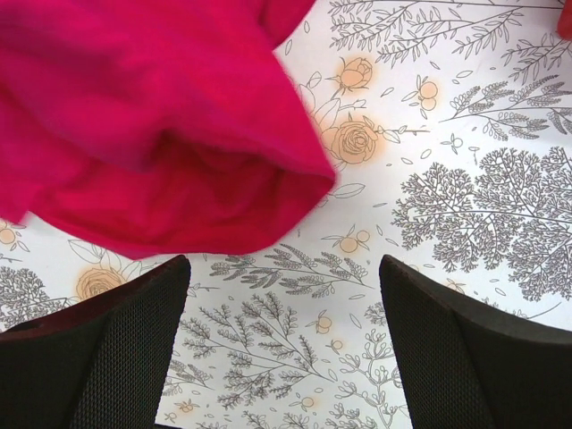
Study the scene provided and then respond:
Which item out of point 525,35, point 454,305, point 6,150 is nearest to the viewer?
point 454,305

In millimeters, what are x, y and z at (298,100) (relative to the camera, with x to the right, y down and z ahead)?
(7, -71, 212)

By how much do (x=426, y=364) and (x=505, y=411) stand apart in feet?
0.111

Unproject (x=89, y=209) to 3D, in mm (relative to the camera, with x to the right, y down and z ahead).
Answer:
(-131, -6, 232)

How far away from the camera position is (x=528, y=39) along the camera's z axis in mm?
198

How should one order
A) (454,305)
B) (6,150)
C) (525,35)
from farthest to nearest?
(6,150), (525,35), (454,305)

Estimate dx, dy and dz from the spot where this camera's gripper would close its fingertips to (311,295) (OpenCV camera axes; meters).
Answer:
(0.019, 0.034, 0.095)

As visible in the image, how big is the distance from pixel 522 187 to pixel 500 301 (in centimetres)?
7.9

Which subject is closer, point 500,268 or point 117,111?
point 117,111

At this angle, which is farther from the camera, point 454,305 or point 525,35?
point 525,35

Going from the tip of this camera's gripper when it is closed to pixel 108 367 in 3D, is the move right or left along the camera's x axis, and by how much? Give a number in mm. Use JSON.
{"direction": "left", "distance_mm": 41}

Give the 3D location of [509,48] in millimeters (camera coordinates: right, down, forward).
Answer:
(129, -98, 200)

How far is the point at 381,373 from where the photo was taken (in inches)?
10.12

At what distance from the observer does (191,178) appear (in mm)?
223

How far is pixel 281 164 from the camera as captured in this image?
214 mm

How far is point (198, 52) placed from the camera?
0.200 meters

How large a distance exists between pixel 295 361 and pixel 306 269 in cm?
7.3

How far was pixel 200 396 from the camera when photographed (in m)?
0.271

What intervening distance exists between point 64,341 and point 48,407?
0.040 feet

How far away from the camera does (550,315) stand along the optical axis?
0.239 meters

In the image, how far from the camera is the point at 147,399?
0.106m

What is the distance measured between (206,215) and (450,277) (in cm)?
16.9

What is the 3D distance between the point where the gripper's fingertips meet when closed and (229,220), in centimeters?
9.1

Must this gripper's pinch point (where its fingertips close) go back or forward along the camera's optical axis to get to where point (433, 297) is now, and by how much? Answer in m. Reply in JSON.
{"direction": "back", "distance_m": 0.053}

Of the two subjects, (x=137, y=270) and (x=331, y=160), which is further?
(x=137, y=270)

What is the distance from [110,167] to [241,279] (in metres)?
0.114

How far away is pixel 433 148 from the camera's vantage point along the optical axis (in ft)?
0.709
